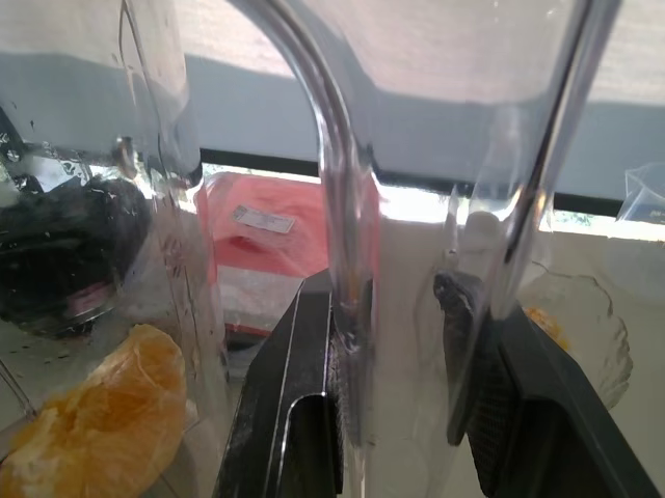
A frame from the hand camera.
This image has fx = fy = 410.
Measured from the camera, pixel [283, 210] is 16 in away.
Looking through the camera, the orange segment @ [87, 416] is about 4 in away.
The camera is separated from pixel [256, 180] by 18 in.
